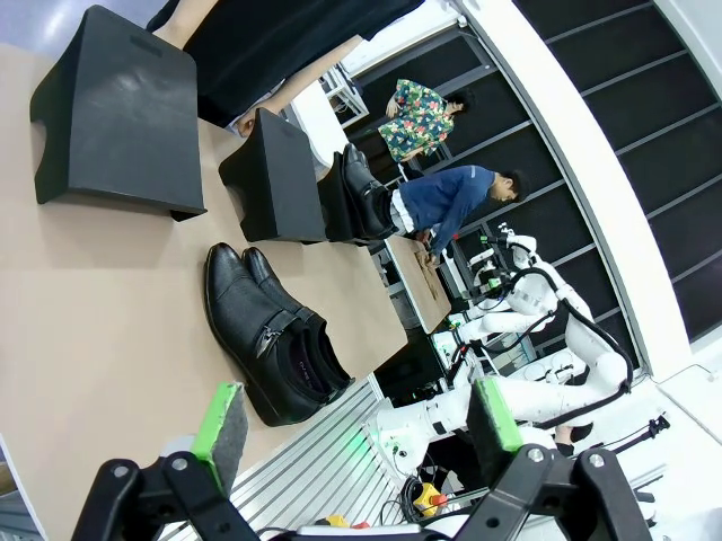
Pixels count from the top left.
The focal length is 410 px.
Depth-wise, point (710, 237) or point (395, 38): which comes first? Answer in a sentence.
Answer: Of point (395, 38) and point (710, 237), the one nearer the lens is point (710, 237).
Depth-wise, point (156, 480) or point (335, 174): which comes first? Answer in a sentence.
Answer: Of point (335, 174) and point (156, 480), the one nearer the lens is point (156, 480).
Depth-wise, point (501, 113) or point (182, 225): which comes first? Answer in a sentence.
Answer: Of point (182, 225) and point (501, 113), the one nearer the lens is point (182, 225).
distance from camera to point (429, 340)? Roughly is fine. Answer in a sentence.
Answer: The camera is separated from point (429, 340) by 7 ft.
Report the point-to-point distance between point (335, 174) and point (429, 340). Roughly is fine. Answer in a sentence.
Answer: Between point (335, 174) and point (429, 340), the distance is 4 ft.
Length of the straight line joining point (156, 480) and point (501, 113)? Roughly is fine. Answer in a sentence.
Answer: Measured in 3D, the distance from point (156, 480) to point (501, 113) is 17 ft.
